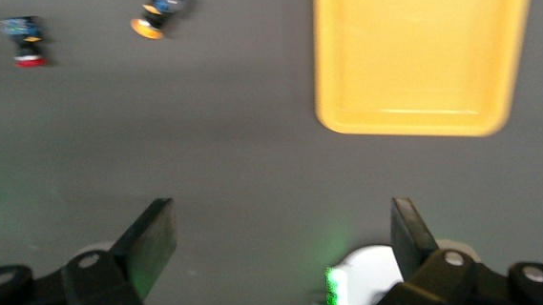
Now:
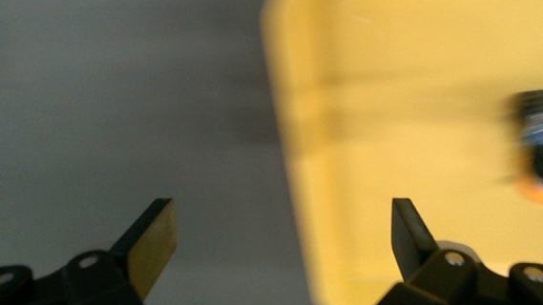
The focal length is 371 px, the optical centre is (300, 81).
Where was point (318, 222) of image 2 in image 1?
[327, 49]
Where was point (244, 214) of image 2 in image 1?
[278, 57]
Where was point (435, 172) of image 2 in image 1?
[396, 23]
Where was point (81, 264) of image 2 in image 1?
on the gripper
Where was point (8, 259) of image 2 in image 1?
[99, 99]
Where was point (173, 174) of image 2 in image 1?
[236, 25]
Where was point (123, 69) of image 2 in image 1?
out of view
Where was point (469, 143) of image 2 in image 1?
[414, 4]
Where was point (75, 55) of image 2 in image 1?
out of view
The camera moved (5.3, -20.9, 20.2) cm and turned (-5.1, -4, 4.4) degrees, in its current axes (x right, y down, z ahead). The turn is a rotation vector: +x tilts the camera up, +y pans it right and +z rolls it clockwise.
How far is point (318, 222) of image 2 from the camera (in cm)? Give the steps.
Match in image 1: (327, 49)
Lens distortion: small
With the camera's turn undone = (327, 49) rotated by (5.1, 4, -4.4) degrees = (350, 12)
Parallax in y = 12 − 222 = -210 px
Pixels from centre = 12 − 81 = -69 px
Depth = (focal length × move down − pixels from centre × move ahead) ÷ parallax = (371 × (-20.9) − (-69) × 20.2) ÷ (-210) = (-7753.9 − (-1393.8)) ÷ (-210) = -6360.1 ÷ (-210) = 30.3 cm
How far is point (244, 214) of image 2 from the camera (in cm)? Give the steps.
Match in image 1: (278, 57)
Lens distortion: small
With the camera's turn undone = (278, 57) rotated by (5.1, 4, -4.4) degrees = (301, 24)
Parallax in y = 24 − 214 = -190 px
Pixels from centre = 24 − 81 = -57 px
Depth = (focal length × move down − pixels from centre × move ahead) ÷ parallax = (371 × (-20.9) − (-57) × 20.2) ÷ (-190) = (-7753.9 − (-1151.4)) ÷ (-190) = -6602.5 ÷ (-190) = 34.8 cm
